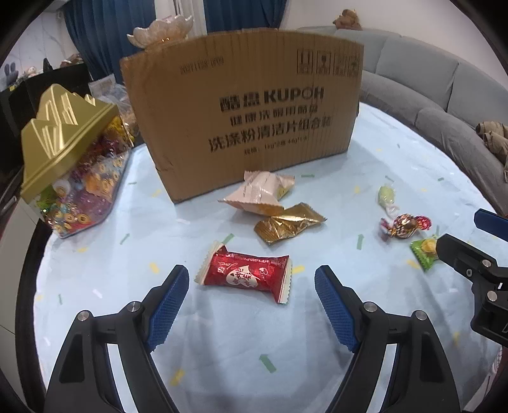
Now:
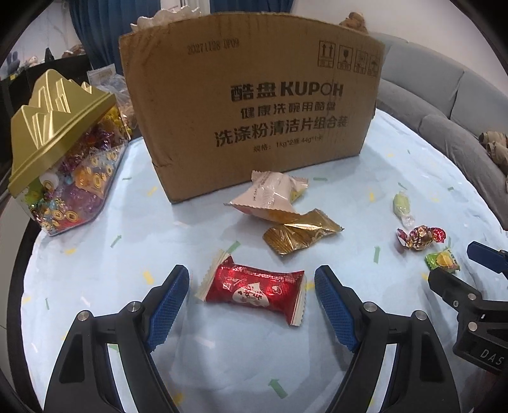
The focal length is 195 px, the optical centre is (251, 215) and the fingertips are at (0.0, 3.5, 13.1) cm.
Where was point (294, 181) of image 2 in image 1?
[280, 178]
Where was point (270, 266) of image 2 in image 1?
[259, 252]
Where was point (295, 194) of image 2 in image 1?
[282, 190]
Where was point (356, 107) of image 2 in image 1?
[338, 107]
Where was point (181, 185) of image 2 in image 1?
[182, 186]
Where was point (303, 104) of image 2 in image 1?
[286, 109]
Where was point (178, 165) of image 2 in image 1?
[178, 169]
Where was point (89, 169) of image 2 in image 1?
[98, 176]
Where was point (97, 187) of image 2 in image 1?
[105, 191]
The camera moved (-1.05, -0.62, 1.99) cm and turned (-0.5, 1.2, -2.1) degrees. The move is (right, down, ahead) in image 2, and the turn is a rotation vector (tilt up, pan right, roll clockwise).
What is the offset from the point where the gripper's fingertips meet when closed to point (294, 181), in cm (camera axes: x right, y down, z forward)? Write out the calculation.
Match in image 1: (280, 178)
Lens distortion: small
Without the rotation = (280, 178) rotated by (0.5, -1.2, 2.1) degrees = (277, 177)
Parallax in x = 277 - 294 = -17 px
Pixels from centre = 277 - 251 = 26 px
Depth = (focal length * move right - pixels from centre * move ahead) / parallax = (195 * (-1.05) - 26 * 1.99) / (-17) = (-204.75 - 51.74) / (-17) = -256.49 / (-17) = 15.1 cm
Right of the camera = (x - centre x) * depth / focal length = (294 - 251) * 15.1 / 195 = 3.3 cm
Down from the camera = (y - centre y) * depth / focal length = (181 - 215) * 15.1 / 195 = -2.6 cm
From the fingertips = (right, down, depth) - fingertips = (3.3, -2.6, 15.1) - (0.0, 3.5, 13.1) = (3.3, -6.1, 2.0) cm
If I closed now, would that point be between the fingertips? no
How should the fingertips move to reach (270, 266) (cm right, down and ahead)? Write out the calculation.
Match in image 1: (259, 252)
Lens distortion: too large to triangulate
Depth by eye ~ 13.0 cm
Right of the camera = (x - centre x) * depth / focal length = (270 - 251) * 13.0 / 195 = 1.3 cm
Down from the camera = (y - centre y) * depth / focal length = (266 - 215) * 13.0 / 195 = 3.4 cm
From the fingertips = (right, down, depth) - fingertips = (1.3, 3.4, 13.0) - (0.0, 3.5, 13.1) = (1.3, -0.1, -0.1) cm
If I closed now, would that point be between the fingertips? yes
